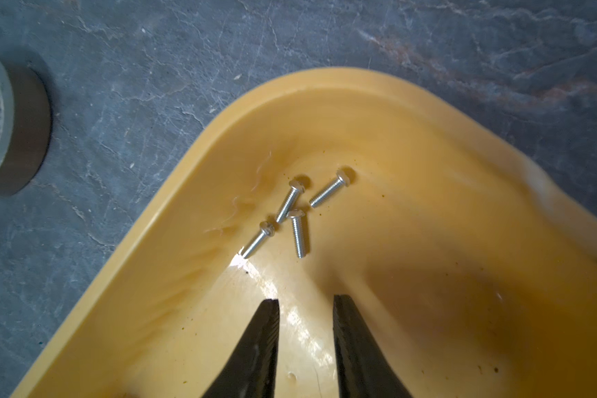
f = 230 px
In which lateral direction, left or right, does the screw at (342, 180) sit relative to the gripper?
right
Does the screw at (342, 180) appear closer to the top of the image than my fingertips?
yes
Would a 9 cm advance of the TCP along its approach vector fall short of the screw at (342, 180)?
no
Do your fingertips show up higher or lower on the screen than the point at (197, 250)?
lower
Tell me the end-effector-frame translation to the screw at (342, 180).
right: 1.8 cm; up: 3.6 cm; forward: 4.5 cm
